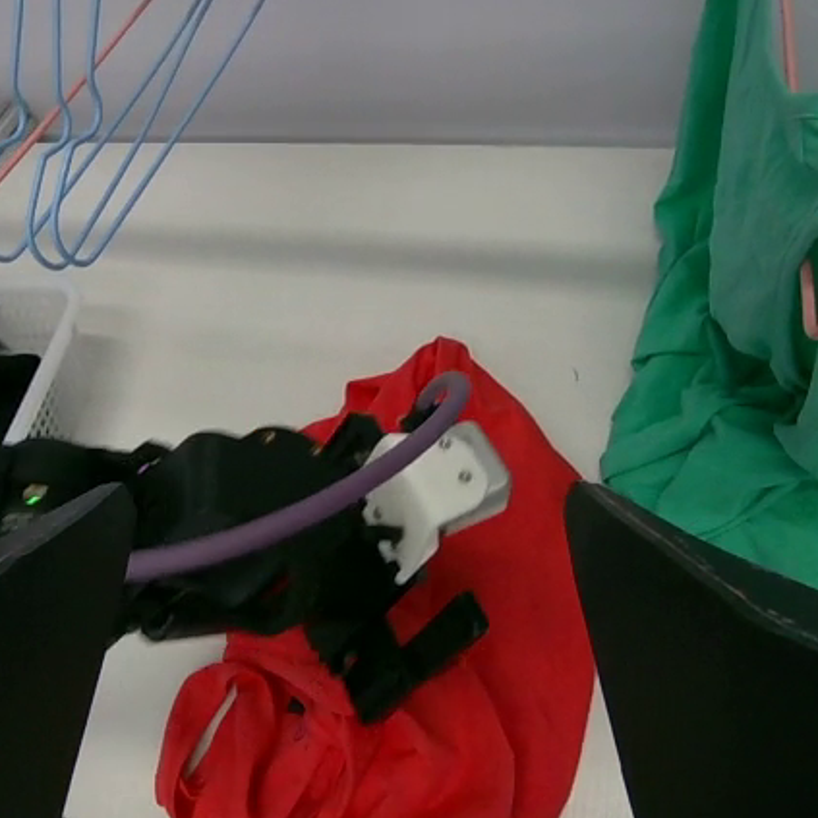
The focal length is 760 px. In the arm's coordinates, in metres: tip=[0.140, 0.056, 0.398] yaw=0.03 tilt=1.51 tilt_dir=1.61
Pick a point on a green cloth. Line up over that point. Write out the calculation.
Green cloth: pixel (747, 439)
Where the gripper would land: (478, 792)
Offset right in the picture ≈ 0.192 m
Offset up in the picture ≈ 0.192 m
Picture right, in the arm's axes = (cos(yaw), sin(yaw)) = (cos(0.03), sin(0.03)) = (1.000, 0.030)
Picture up, in the arm's axes = (-sin(yaw), cos(yaw)) = (-0.030, 1.000)
Move = offset right × picture right + offset up × picture up = 0.192 × (1.000, 0.030) + 0.192 × (-0.030, 1.000) = (0.186, 0.198) m
New position = tip + move = (0.140, 0.056) + (0.186, 0.198) = (0.326, 0.254) m
Length of the move = √(0.186² + 0.198²) = 0.272 m
Lined up already (within 0.02 m)? 0.272 ≥ 0.02, so no
